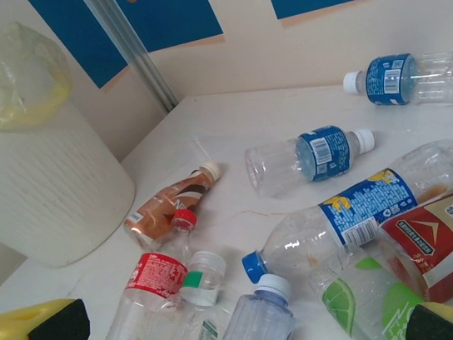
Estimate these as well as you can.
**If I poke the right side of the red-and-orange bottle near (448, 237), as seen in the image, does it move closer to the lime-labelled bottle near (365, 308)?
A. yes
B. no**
A.

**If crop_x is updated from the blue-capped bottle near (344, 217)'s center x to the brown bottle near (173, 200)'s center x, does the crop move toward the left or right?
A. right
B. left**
B.

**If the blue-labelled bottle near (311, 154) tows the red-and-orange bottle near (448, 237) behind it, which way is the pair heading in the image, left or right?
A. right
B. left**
B.

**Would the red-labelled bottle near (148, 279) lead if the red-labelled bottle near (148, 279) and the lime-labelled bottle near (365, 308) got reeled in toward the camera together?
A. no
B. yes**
A.

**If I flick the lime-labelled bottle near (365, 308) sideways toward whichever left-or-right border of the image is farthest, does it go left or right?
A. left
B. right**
A.

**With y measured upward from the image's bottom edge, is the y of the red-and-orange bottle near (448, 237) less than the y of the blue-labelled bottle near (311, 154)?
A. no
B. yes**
B.

